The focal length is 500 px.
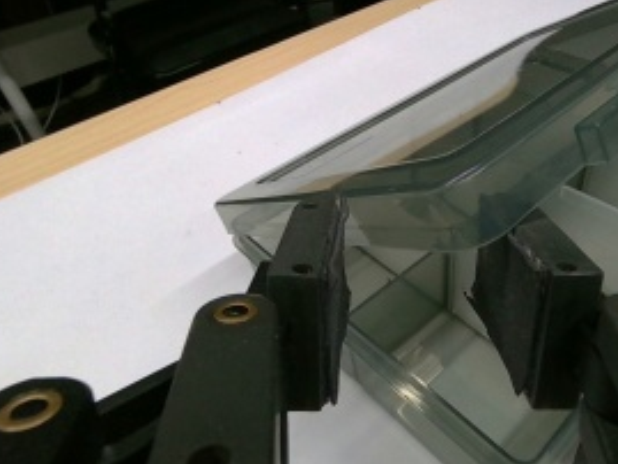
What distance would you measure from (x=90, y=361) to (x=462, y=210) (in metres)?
0.173

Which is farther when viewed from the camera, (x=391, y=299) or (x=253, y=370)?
(x=391, y=299)

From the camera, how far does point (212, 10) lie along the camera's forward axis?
115.0cm

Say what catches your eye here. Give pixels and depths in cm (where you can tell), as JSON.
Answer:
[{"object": "lid", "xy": [511, 106]}, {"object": "white table", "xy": [65, 269], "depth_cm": 24.9}]

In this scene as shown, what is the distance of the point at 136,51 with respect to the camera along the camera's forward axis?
3.472 feet

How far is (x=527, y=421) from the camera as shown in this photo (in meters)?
0.153

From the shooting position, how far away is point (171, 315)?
21.7 cm

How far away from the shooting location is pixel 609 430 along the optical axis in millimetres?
62

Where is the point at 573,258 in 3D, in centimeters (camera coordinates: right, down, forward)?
(4.2, 0.4, 7.4)

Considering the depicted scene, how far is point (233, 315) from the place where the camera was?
7.4cm

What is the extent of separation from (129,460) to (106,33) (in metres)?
1.081

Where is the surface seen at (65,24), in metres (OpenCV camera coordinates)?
(-0.627, -0.543, 1.395)

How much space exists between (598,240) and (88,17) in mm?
1522

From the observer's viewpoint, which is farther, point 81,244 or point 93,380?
point 81,244

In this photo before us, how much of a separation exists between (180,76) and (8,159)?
720 millimetres

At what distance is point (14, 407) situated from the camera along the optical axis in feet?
0.202

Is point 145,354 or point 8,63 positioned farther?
point 8,63

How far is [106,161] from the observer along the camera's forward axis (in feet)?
1.035
